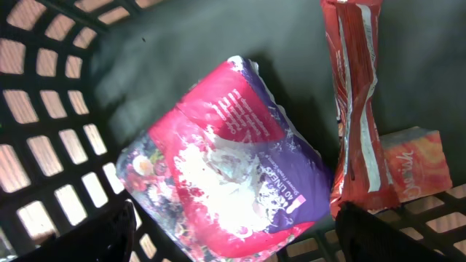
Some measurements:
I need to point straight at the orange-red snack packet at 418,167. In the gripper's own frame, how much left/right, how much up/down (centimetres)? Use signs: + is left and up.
(-14.9, -3.7)
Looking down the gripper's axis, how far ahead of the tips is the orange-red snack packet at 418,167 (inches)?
3.4
